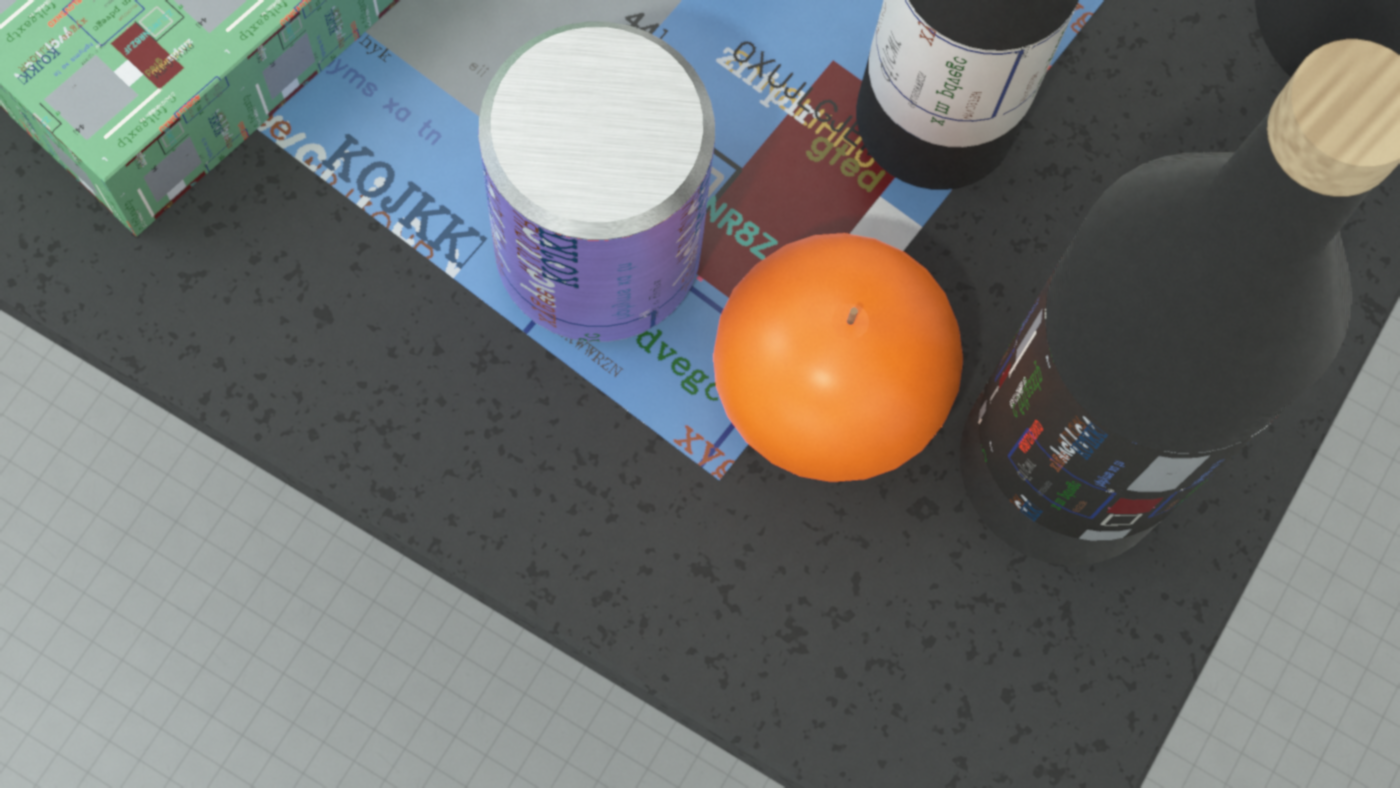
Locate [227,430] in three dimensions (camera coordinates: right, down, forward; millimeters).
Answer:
(-165, 13, 733)

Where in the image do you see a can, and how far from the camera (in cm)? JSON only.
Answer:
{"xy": [597, 178], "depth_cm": 64.7}

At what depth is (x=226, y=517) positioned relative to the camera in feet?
5.233

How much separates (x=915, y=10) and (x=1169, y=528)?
20.8 centimetres

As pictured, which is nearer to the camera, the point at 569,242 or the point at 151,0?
the point at 569,242

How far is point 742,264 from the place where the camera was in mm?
759

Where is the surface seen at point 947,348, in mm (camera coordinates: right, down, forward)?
(81, -15, 686)

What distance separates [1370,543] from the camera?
1629 millimetres

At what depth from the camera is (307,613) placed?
1.577 m

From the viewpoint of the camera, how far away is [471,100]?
0.772 metres

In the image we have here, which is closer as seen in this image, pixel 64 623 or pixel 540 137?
pixel 540 137

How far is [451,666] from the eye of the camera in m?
1.570

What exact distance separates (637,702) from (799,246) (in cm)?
92.1

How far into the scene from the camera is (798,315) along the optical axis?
2.213 feet

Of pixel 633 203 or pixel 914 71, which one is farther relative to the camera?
pixel 914 71

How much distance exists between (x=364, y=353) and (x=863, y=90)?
0.202 metres

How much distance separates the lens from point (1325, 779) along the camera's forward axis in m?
1.575

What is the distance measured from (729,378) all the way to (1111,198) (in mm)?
169
